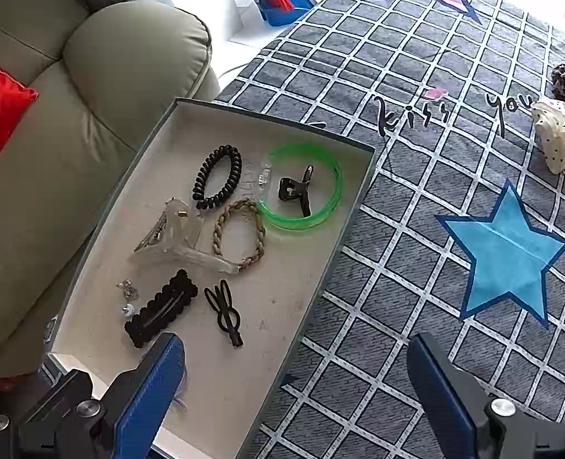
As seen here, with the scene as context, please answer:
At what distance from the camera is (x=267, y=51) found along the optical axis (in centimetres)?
37.5

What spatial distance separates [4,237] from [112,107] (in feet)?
1.09

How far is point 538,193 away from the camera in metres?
0.26

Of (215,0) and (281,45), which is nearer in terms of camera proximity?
(281,45)

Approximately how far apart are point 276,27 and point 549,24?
1.07 meters

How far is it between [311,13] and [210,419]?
471 mm

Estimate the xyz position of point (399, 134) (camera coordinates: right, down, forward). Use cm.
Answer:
(10.9, -9.1, 30.4)

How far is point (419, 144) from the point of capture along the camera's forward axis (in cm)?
29.7

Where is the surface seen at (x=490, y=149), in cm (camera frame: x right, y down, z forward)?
(19.9, -8.0, 28.3)

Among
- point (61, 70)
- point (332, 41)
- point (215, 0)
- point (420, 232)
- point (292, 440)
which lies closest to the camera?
point (292, 440)

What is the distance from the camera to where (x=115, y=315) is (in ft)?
0.97

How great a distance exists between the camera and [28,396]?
0.74 metres

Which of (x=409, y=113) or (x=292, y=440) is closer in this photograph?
(x=292, y=440)

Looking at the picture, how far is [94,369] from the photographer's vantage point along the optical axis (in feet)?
0.93

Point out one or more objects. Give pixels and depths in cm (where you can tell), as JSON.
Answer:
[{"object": "shallow white tray", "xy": [304, 292]}, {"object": "white dotted bow", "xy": [564, 135], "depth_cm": 23.0}]

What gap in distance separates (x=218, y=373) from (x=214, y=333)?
3.3 cm

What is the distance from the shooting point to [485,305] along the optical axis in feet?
0.79

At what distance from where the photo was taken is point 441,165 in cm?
28.6
